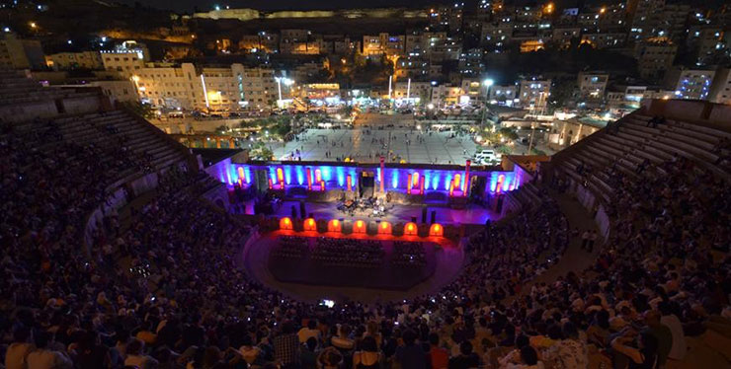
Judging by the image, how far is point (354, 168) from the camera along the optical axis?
1210 inches

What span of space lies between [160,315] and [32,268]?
18.3 feet

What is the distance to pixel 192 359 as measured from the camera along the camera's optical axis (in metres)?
6.91

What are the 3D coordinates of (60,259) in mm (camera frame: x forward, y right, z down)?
(11938, -11125, 2759)

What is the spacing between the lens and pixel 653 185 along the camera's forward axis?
51.8 feet

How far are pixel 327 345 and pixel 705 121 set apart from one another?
79.1 feet

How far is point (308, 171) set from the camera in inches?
1237

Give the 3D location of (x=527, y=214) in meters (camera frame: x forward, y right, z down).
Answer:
(20.19, 10.03, 1.86)

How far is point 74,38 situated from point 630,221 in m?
108

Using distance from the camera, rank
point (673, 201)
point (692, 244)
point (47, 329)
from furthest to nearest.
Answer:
point (673, 201) → point (692, 244) → point (47, 329)

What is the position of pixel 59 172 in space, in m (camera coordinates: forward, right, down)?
(16.62, -15.54, -0.63)

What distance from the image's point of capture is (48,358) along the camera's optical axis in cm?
541

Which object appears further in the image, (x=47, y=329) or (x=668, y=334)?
(x=47, y=329)

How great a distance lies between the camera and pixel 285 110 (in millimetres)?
68625

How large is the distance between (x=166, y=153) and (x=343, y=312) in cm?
1920

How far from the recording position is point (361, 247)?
21469mm

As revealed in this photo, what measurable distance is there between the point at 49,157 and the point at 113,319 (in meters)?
14.3

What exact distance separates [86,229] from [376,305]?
45.3 ft

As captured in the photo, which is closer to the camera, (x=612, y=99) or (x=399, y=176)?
(x=399, y=176)

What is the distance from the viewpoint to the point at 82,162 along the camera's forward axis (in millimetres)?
18594

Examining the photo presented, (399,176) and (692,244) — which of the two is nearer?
(692,244)

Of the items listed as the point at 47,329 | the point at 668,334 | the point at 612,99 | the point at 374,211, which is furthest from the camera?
the point at 612,99

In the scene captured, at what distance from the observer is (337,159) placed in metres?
40.2
